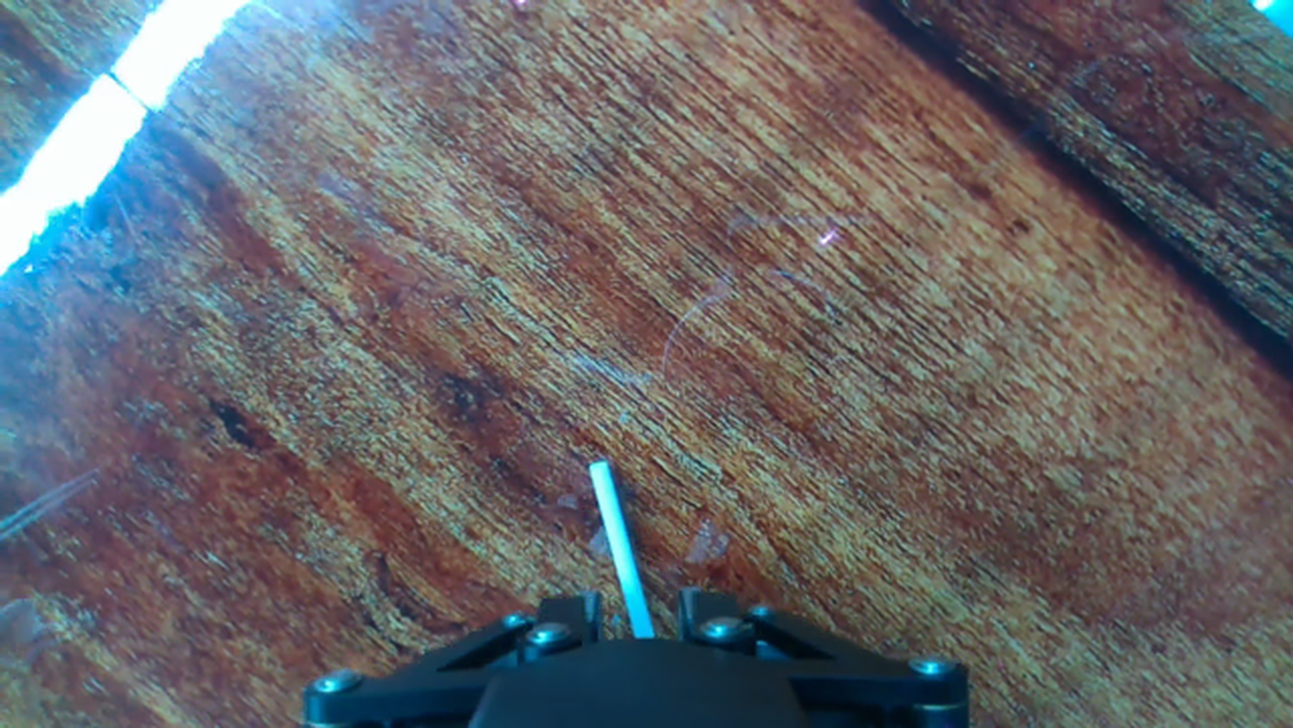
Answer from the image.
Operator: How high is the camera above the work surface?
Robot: 26.0 centimetres.
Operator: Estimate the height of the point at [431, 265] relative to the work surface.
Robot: 0.0 centimetres.
